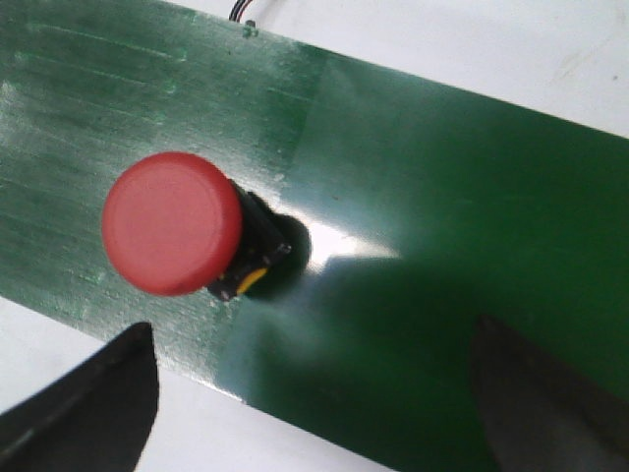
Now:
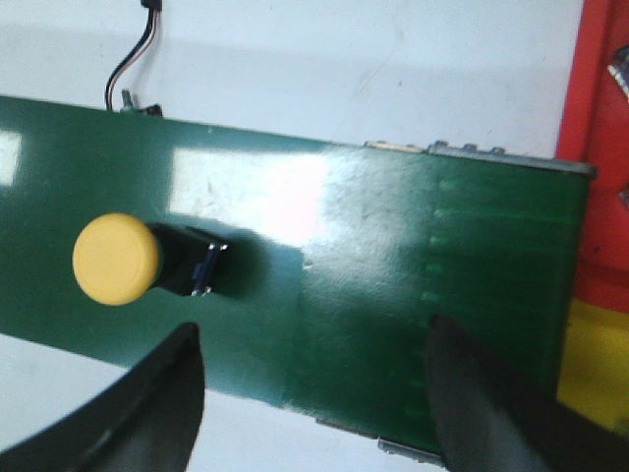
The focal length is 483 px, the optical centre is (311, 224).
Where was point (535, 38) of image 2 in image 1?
out of view
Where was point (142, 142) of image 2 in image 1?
[314, 83]
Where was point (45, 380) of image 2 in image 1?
hidden
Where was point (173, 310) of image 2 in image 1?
[325, 322]
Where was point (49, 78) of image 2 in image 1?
out of view
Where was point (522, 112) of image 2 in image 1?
out of view
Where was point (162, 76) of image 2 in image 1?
[299, 13]
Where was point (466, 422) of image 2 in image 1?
on the gripper
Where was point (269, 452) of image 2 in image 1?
out of view
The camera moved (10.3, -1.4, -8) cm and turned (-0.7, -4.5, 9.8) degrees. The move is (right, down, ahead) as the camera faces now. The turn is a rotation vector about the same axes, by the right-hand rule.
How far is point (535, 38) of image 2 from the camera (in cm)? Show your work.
Match in image 1: out of view, so can't triangulate
Estimated depth ≈ 30.4 cm
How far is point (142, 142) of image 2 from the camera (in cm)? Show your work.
Match in image 1: (314, 83)
Lens distortion: small
With the camera's turn undone = (314, 83) rotated by (0.7, 4.5, -9.8) degrees = (327, 75)
Shift in x = 327 − 142 = 185 px
Pixels from centre = 327 − 311 = 16 px
Depth = (focal length × move right − pixels from centre × move ahead) ÷ shift = (483 × 10.3 − 16 × (-8)) ÷ 185 = (4974.9 − (-128)) ÷ 185 = 5102.9 ÷ 185 = 27.6 cm
